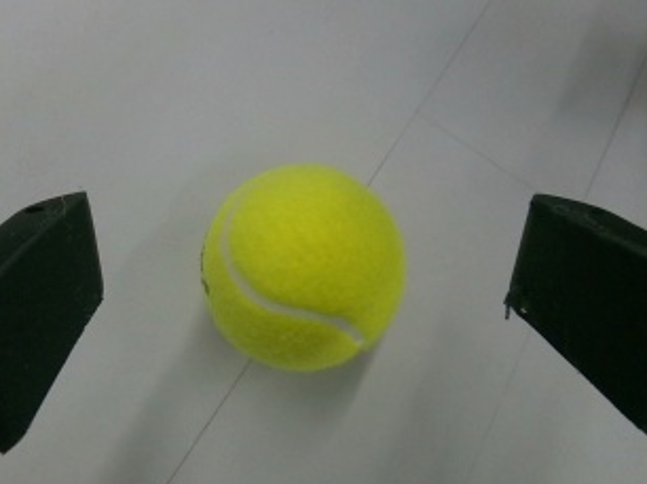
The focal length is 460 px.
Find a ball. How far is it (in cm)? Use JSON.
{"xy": [303, 265], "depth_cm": 12.1}
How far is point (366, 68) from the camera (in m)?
0.232
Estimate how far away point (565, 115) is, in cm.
24.5
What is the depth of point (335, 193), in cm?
13.1
